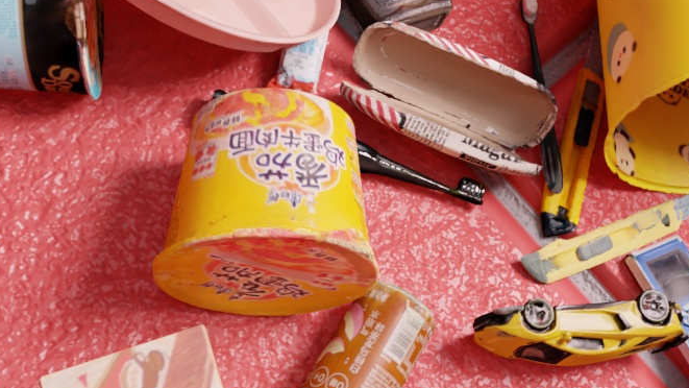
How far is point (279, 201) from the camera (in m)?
0.562
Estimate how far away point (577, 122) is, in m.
0.770
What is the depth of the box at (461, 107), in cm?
70.9
